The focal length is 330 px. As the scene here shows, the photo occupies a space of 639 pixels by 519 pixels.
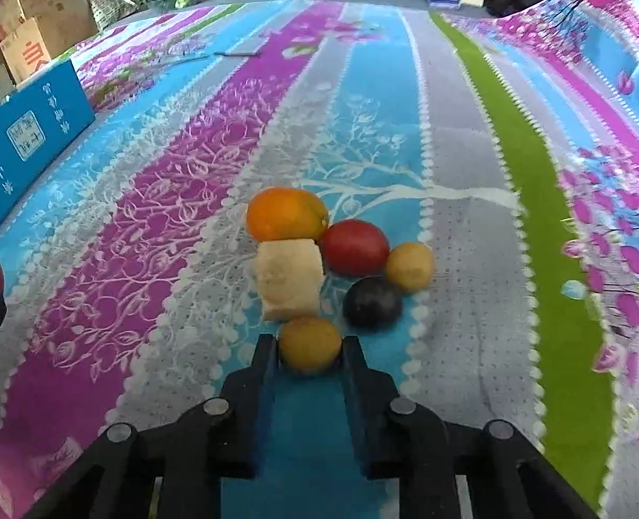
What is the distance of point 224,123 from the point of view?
0.231m

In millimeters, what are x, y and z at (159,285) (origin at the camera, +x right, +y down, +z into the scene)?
(-78, 13, 146)

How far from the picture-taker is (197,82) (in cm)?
28.5

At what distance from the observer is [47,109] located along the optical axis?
20.1cm

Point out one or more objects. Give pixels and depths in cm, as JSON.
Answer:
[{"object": "yellow fruit", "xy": [309, 345], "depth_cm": 10.9}]

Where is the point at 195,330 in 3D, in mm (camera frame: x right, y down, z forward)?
(-54, 31, 132)

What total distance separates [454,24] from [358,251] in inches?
23.50

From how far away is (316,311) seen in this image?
12.3 cm

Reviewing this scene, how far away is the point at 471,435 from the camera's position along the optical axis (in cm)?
6.7

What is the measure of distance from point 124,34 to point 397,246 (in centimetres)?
86.8

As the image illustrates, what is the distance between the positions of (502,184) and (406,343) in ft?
0.415

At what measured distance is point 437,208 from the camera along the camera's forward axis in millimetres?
171

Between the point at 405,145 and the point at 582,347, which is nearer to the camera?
the point at 582,347

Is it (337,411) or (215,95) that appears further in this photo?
(215,95)

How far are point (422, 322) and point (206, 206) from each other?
131 millimetres

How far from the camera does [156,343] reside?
12.8cm

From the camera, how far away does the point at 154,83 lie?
0.300 metres

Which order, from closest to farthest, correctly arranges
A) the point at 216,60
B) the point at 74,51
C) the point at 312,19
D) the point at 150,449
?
1. the point at 150,449
2. the point at 216,60
3. the point at 312,19
4. the point at 74,51
